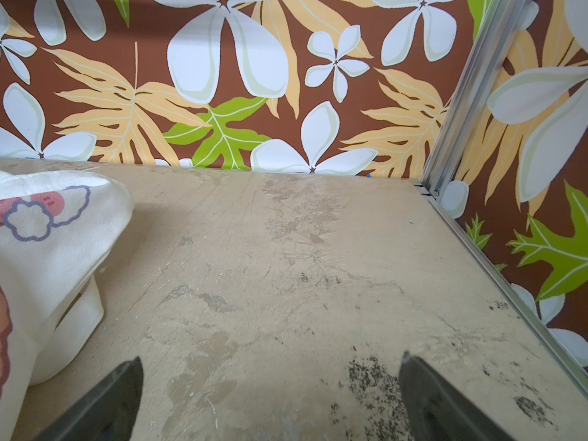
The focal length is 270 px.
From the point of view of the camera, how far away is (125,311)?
225 millimetres

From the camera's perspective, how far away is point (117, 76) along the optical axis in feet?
1.314

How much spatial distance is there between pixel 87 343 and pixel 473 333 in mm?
330

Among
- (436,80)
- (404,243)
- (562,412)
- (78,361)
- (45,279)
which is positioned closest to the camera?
(45,279)

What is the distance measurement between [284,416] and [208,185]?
0.311 metres

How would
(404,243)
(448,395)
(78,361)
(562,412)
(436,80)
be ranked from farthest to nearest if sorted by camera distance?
1. (436,80)
2. (404,243)
3. (562,412)
4. (78,361)
5. (448,395)

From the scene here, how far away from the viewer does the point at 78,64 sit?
38.7cm

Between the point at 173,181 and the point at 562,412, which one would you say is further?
the point at 173,181

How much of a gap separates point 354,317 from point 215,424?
0.140 metres

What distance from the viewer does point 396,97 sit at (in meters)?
0.454

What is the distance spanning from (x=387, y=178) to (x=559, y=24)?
0.268 meters

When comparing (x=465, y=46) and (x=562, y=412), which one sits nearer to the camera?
(x=562, y=412)

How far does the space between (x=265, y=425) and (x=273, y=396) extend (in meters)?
0.018

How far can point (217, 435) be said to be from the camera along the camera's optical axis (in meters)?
0.168

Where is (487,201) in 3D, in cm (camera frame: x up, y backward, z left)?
(2.6, -42.8, -28.5)

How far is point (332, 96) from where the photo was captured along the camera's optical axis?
1.462ft

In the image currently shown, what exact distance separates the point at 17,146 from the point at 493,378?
736 millimetres

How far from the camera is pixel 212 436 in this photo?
16.7 centimetres

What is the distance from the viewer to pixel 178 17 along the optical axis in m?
0.368

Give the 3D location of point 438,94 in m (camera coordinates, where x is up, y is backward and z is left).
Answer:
(0.189, -0.458, -0.230)

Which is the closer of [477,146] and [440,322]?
[440,322]

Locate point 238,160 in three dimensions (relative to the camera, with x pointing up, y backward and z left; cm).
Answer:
(10.5, -49.3, 10.4)

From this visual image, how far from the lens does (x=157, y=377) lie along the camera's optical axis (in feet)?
0.617
